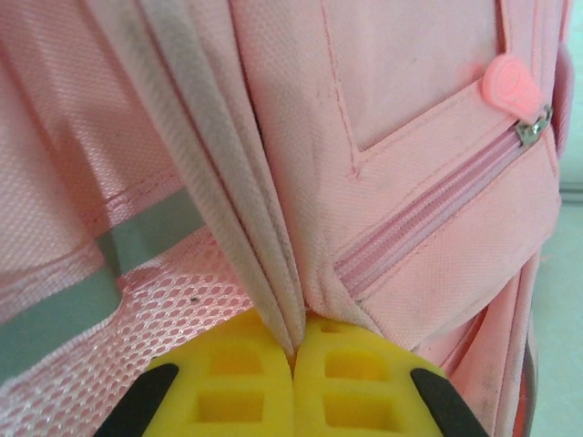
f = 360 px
<question>How far is the point at (356, 221) from me, looking through this camera? Tell me briefly.</question>
<answer>Estimated at 9.6 cm.</answer>
<question>How far away from the viewer does the point at (195, 219) sit? Tell me briefly.</question>
<answer>I'd say 8.6 cm.</answer>
<question>Quick one: depth of the point at (46, 259)? Tell me briefly.</question>
<answer>I'd say 6.8 cm.</answer>
<question>What's the depth of the point at (237, 260) in this frame? Tell me briefly.</question>
<answer>Depth: 6.8 cm.</answer>
<question>Report the point-to-point distance between the point at (356, 221) and the point at (46, 259). Tell me briefly.</question>
<answer>That's roughly 7.1 cm.</answer>
<question>Estimate depth: the point at (72, 295). Tell me briefly.</question>
<answer>That's 7.3 cm.</answer>
<question>Say the depth of the point at (79, 180). Tell me briefly.</question>
<answer>Roughly 7.5 cm.</answer>
